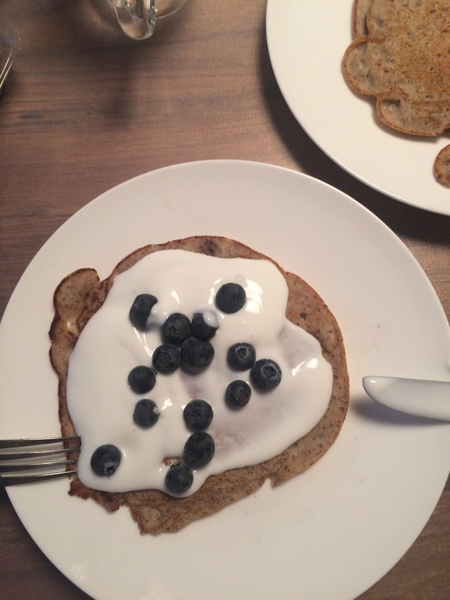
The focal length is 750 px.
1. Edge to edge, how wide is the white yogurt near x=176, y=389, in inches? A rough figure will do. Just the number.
5
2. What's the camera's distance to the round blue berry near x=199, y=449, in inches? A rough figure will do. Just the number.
16
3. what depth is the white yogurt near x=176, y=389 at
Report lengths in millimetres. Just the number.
418
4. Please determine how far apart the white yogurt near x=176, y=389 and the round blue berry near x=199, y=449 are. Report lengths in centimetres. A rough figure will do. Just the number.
4
